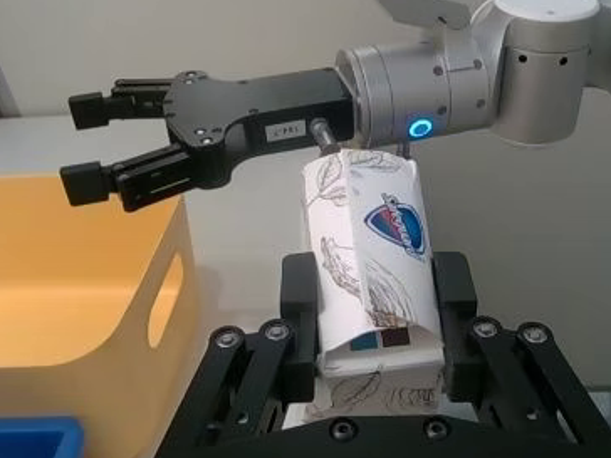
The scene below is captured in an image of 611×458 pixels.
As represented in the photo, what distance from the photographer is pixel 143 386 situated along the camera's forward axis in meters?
0.42

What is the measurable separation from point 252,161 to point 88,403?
1.331ft

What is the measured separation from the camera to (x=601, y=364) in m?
1.13

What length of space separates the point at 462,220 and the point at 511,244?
0.293 feet

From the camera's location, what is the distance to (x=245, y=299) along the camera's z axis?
557mm

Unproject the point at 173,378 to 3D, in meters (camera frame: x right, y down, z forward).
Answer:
(-0.092, 0.104, 0.474)

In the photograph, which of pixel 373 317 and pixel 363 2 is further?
pixel 363 2

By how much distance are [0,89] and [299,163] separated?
1.434 ft

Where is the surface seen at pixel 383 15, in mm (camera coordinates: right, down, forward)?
(95, -258, 785)

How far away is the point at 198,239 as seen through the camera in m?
0.63

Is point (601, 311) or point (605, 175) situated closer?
point (605, 175)

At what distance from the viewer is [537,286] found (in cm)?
103.0

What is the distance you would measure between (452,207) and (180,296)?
0.57 meters

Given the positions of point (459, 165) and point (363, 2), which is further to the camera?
point (459, 165)

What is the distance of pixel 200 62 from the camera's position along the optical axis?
84.2cm

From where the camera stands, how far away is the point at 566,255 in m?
0.99

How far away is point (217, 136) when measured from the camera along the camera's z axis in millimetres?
316
